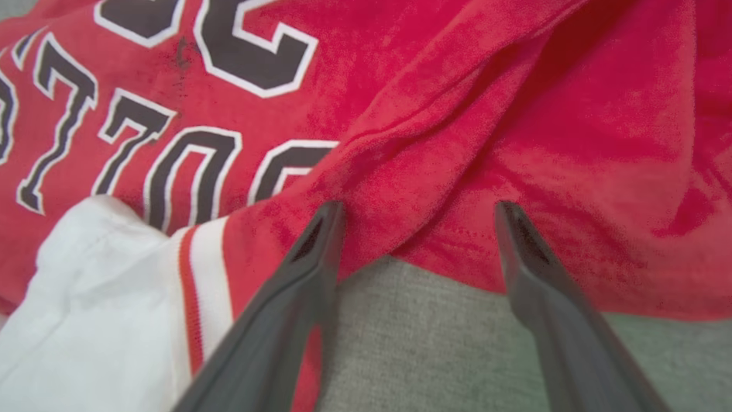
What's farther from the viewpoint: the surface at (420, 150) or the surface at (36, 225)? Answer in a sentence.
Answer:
Of the surface at (420, 150) and the surface at (36, 225), the camera is farther from the surface at (36, 225).
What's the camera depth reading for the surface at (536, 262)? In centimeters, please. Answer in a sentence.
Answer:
The distance from the camera to the surface at (536, 262) is 8.1 cm.
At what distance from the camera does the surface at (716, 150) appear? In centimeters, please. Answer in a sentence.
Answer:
The estimated depth of the surface at (716, 150) from the camera is 9.4 cm.
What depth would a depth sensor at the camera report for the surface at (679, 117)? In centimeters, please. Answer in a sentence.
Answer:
In camera coordinates, the surface at (679, 117) has a depth of 9.1 cm.
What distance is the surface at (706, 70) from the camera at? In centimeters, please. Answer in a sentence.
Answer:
The distance between the lens and the surface at (706, 70) is 9.4 cm.
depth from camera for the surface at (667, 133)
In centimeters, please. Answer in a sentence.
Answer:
From the viewpoint of this photo, the surface at (667, 133) is 9.2 cm away.
